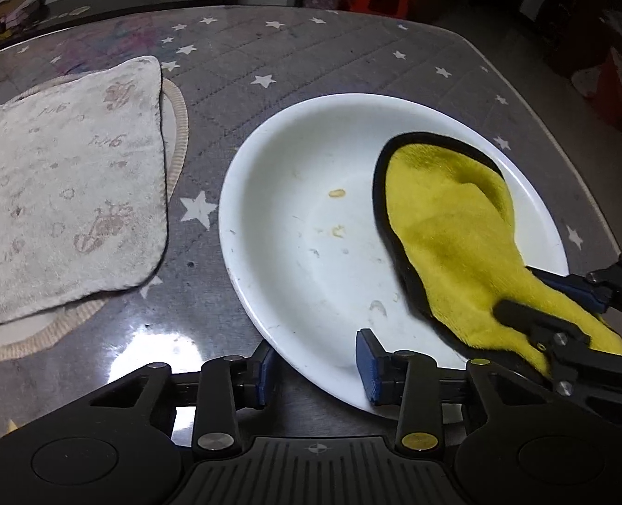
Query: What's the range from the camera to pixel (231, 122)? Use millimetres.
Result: around 263mm
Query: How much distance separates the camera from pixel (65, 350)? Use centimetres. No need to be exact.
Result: around 15cm
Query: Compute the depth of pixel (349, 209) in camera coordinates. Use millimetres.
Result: around 225mm
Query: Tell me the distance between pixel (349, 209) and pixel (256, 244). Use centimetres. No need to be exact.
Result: around 8cm
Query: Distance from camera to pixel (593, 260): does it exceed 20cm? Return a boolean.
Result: true
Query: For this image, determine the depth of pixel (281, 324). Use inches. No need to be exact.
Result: around 6in
